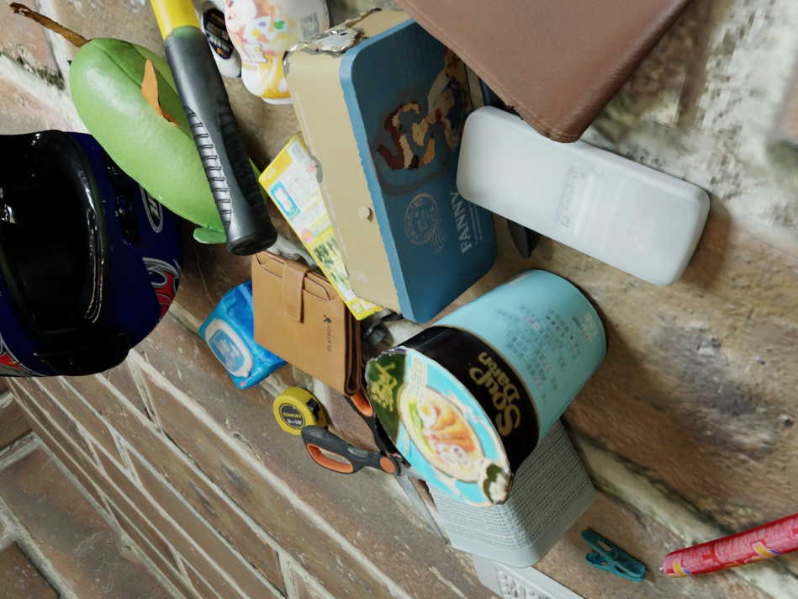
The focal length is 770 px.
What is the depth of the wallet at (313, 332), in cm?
69.0
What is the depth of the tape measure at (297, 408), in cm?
85.4
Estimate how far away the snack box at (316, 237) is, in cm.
58.5
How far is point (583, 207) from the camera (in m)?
0.395
